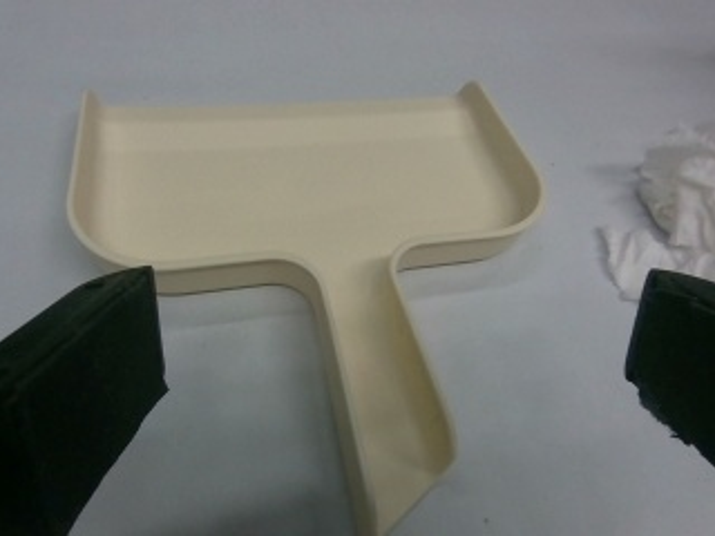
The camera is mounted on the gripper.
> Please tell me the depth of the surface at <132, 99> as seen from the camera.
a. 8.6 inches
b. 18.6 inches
a
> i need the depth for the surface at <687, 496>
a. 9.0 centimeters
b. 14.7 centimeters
b
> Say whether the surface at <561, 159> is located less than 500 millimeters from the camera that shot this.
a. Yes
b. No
a
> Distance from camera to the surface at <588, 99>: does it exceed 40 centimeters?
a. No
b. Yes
a
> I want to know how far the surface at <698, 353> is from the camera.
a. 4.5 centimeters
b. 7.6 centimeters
b
